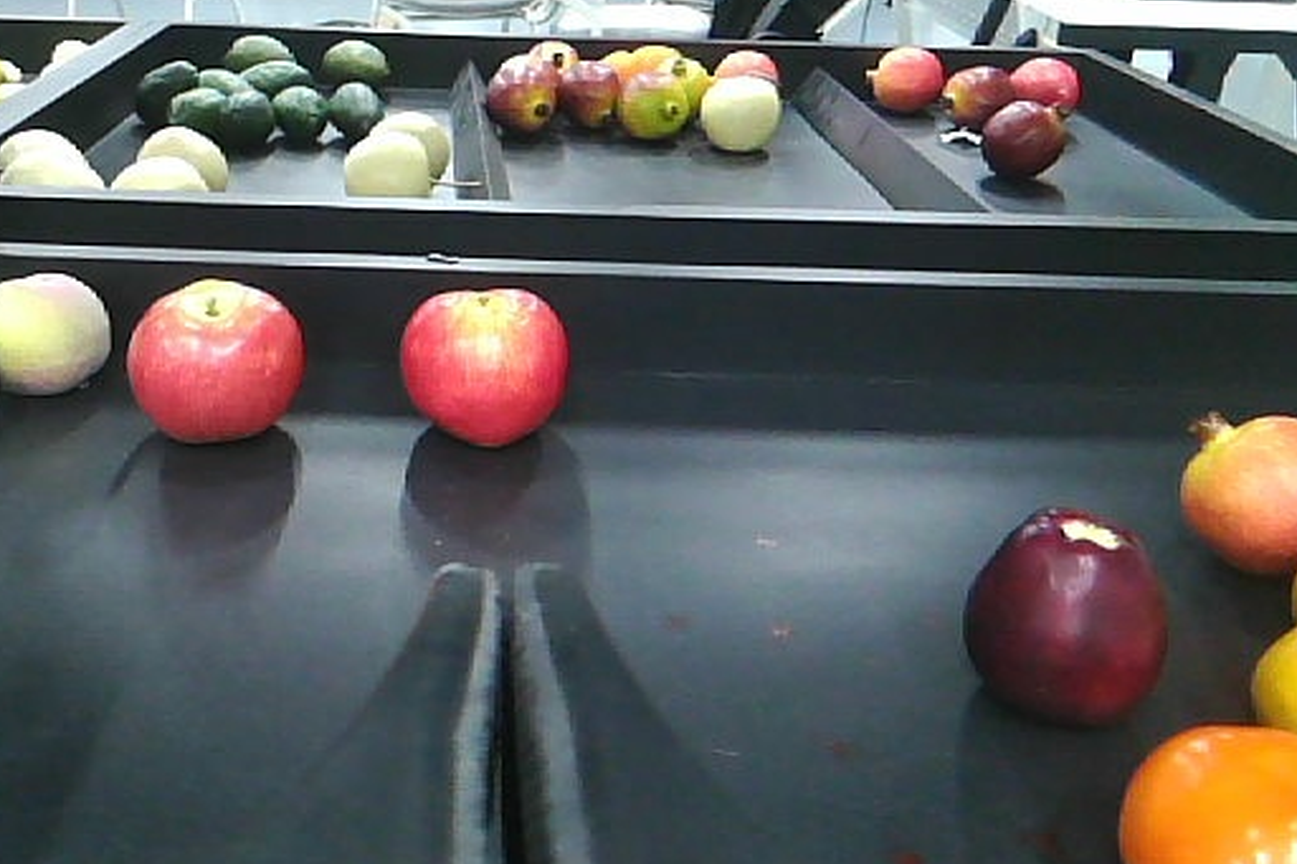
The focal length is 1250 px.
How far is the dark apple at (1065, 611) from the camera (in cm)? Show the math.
Real size ≈ 8.6 cm
Endpoints: (1065, 510), (1065, 725)
Size in pixels = 725 - 510 = 215 px
Distance from the camera = focal length · real size / size in pixels = 1250 · 8.6 / 215 = 50.0 cm
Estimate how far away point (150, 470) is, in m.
0.706
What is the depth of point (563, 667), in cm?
9.6
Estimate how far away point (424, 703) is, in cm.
8.9
